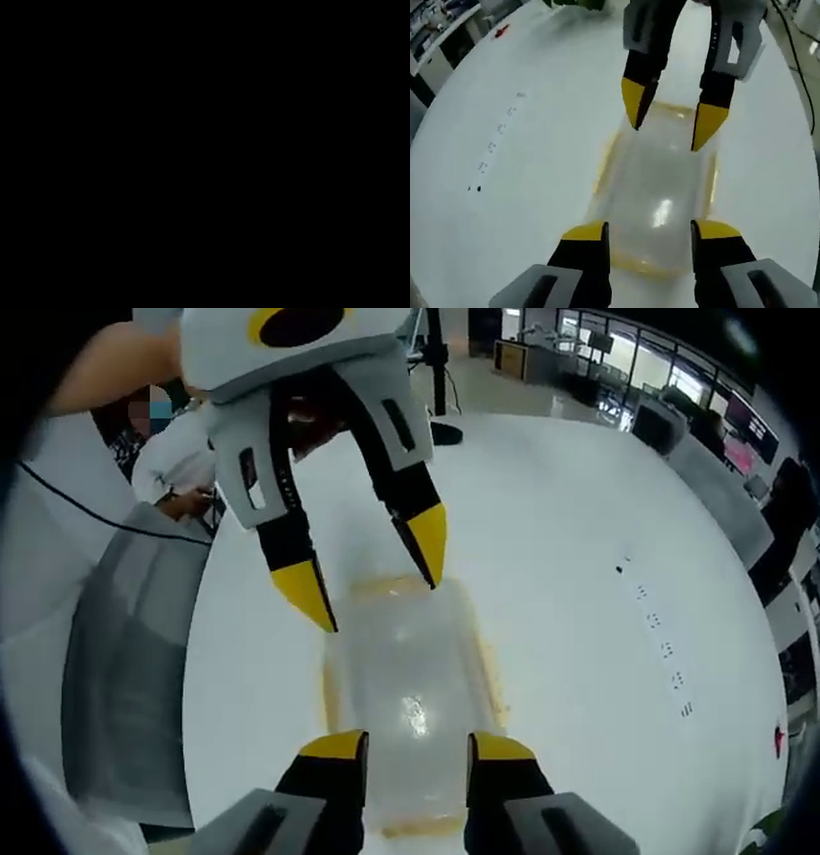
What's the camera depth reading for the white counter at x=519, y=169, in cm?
28.8 cm
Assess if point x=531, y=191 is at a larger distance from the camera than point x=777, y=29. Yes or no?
No
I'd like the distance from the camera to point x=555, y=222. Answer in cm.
24.5 cm
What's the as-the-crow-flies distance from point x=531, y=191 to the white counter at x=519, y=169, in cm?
4.7 cm
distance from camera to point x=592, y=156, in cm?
27.8 cm
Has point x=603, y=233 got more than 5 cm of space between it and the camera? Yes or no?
Yes
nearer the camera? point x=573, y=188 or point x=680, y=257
Point x=680, y=257
